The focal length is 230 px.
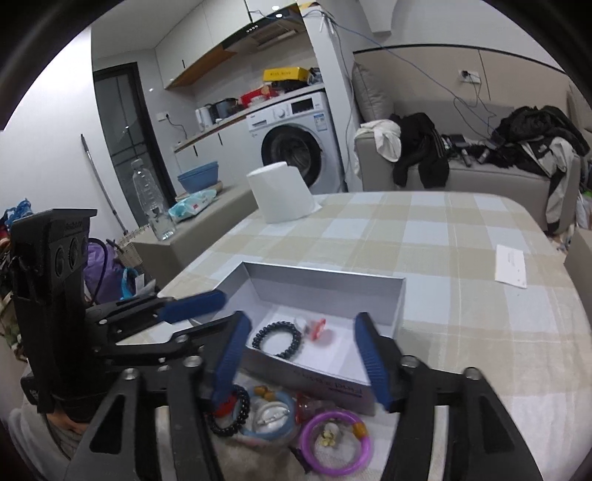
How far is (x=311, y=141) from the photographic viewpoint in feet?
4.084

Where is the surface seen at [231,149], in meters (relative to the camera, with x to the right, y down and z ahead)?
(-0.585, -0.888, 1.666)

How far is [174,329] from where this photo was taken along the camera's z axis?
279 mm

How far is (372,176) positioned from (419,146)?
12.65 inches

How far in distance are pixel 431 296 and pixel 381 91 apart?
1390 millimetres

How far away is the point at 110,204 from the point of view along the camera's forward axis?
3.474 feet

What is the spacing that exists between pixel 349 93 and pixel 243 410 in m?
1.467

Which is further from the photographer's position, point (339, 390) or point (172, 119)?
point (172, 119)

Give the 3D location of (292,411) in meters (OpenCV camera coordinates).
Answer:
(-0.008, 0.121, 0.149)

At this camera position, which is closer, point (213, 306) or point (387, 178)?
point (213, 306)

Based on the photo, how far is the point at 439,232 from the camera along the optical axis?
31.9 cm

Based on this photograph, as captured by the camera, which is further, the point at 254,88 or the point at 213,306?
the point at 254,88

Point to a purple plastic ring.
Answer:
[336,442]

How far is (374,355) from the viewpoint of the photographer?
81mm

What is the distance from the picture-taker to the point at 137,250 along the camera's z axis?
631mm

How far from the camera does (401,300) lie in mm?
155

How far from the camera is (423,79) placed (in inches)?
42.30

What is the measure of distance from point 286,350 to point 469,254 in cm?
27.0
